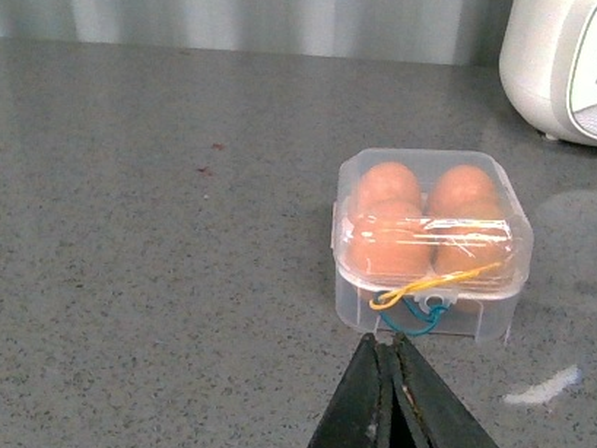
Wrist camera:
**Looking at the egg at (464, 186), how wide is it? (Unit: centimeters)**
3.7 centimeters

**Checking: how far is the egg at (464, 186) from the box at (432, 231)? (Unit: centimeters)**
4.8 centimeters

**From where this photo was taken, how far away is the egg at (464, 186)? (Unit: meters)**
0.319 meters

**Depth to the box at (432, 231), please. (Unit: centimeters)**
28.6 centimeters

